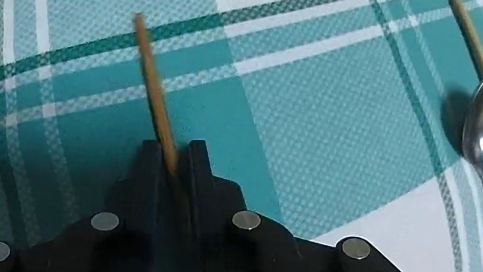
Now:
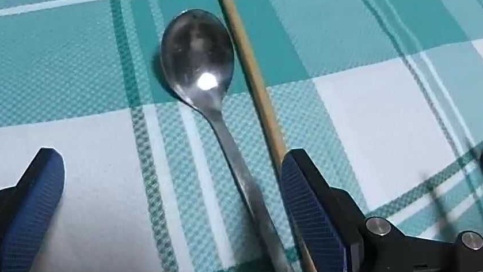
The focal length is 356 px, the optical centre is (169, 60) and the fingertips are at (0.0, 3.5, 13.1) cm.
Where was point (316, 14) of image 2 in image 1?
out of view
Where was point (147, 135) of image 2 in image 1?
[452, 200]
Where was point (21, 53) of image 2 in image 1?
[322, 126]
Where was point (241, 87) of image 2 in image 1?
out of view
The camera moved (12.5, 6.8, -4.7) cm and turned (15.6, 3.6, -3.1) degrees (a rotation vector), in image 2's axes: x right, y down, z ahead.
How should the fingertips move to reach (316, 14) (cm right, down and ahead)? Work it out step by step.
In image 1: out of view, so can't triangulate
Depth by eye ≈ 20.7 cm
Right of the camera ≈ 9.2 cm
Down from the camera ≈ -2.9 cm
From the fingertips = (right, down, depth) − fingertips = (9.2, -2.9, 20.7) − (0.0, 3.5, 13.1) = (9.2, -6.4, 7.6) cm
Is that point where the fingertips would close? no
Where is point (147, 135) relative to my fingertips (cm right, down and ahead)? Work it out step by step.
In image 1: (452, 200)
Lens distortion: too large to triangulate
Depth by eye ≈ 14.7 cm
Right of the camera = (x − centre x) × depth ÷ focal length = (147 − 169) × 14.7 ÷ 356 = -0.9 cm
Down from the camera = (y − centre y) × depth ÷ focal length = (135 − 60) × 14.7 ÷ 356 = 3.1 cm
From the fingertips = (right, down, depth) − fingertips = (-0.9, 3.1, 14.7) − (0.0, 3.5, 13.1) = (-0.9, -0.4, 1.6) cm
Is that point where the fingertips would close? no
